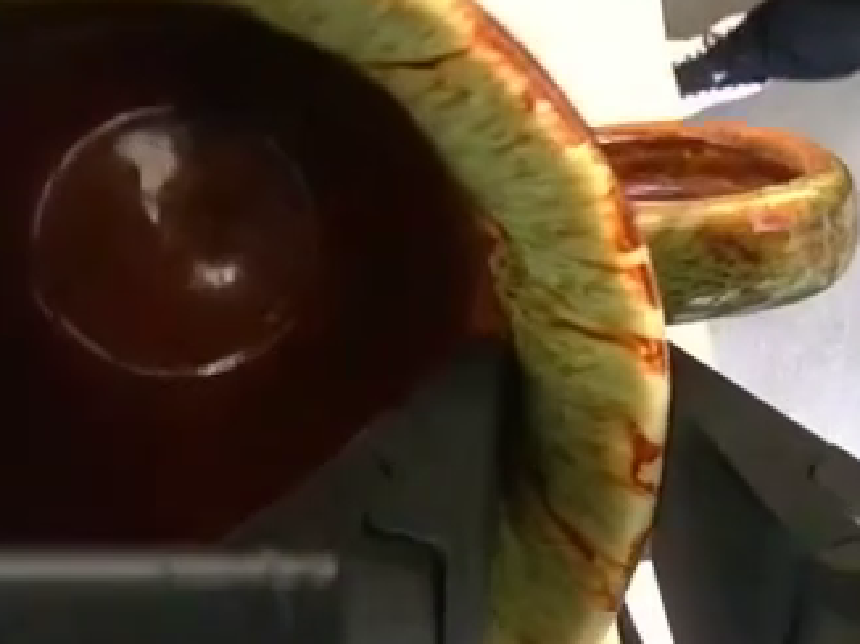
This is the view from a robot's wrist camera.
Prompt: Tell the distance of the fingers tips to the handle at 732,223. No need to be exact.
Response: approx. 0.03 m

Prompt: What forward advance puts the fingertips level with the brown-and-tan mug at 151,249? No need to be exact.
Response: approx. 0.04 m

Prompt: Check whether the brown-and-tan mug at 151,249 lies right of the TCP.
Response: no

